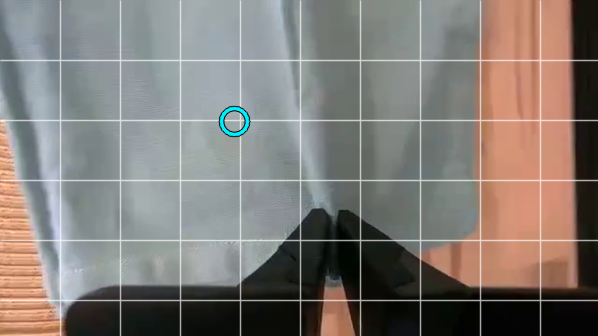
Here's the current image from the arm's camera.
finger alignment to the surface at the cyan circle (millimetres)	left 40; up 30
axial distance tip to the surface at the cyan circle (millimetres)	35
